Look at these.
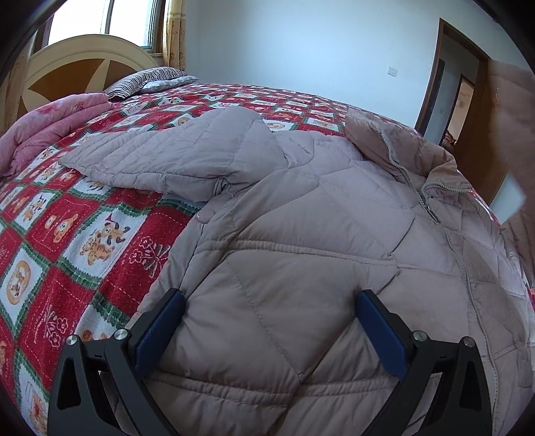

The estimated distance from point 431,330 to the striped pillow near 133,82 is 1.333 m.
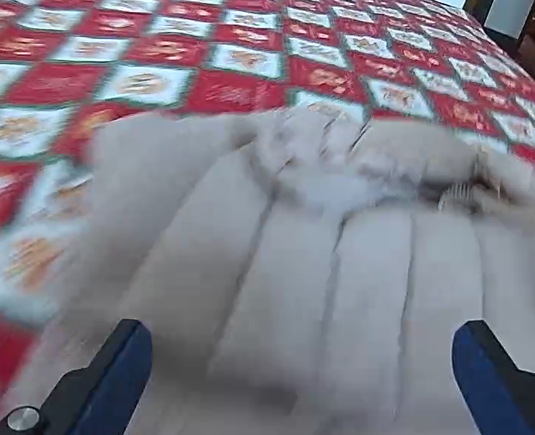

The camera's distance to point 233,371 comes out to 0.191 m.
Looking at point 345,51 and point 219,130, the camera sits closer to point 219,130.
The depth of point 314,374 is 0.200 m.
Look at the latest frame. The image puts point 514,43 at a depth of 3.537 m.
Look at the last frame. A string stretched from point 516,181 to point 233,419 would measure 0.317 m.
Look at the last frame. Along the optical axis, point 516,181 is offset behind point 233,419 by 0.185 m.
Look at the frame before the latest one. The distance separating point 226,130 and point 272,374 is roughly 0.202 m.
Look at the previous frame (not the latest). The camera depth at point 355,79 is 1.443 m.
